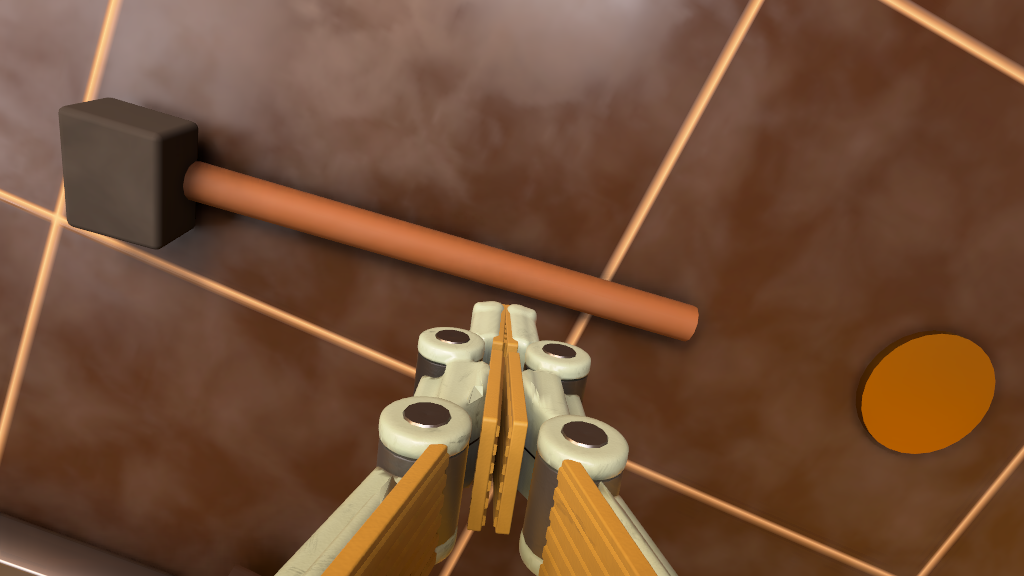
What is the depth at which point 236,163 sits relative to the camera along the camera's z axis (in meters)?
0.258

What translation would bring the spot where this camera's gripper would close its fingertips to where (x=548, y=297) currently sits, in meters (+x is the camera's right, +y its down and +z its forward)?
(0.022, -0.023, 0.056)

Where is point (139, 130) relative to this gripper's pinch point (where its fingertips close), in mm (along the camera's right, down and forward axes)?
(-141, -89, 13)

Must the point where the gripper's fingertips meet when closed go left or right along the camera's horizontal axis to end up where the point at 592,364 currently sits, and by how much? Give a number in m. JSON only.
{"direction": "right", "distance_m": 0.046}

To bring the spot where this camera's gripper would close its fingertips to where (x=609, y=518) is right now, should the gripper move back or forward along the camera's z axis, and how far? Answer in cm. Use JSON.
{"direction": "back", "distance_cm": 10.1}

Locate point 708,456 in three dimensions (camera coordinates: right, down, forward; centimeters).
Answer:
(10.7, 9.1, 30.1)

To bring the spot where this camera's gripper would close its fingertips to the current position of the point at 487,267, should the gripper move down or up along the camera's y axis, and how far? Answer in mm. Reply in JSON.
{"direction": "up", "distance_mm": 37}

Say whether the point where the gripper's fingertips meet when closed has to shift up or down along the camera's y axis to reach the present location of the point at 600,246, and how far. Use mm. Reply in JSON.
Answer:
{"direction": "up", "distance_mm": 47}

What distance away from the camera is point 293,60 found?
0.246m

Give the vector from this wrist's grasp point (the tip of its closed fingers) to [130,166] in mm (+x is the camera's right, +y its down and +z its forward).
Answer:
(-148, -76, 19)

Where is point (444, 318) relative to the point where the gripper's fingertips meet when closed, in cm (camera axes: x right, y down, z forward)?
(-2.9, -1.2, 7.5)

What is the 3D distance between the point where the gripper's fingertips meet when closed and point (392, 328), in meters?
0.095

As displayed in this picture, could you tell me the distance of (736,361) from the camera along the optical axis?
28.6 centimetres

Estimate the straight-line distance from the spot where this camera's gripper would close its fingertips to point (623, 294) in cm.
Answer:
8.4

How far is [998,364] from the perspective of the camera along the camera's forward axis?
0.942 feet

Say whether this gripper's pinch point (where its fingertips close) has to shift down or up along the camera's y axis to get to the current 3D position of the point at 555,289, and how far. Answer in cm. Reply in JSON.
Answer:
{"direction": "up", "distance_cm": 2.7}

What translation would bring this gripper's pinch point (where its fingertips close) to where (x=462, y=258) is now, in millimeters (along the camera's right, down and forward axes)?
(-18, -41, 49)

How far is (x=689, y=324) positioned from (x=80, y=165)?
268mm
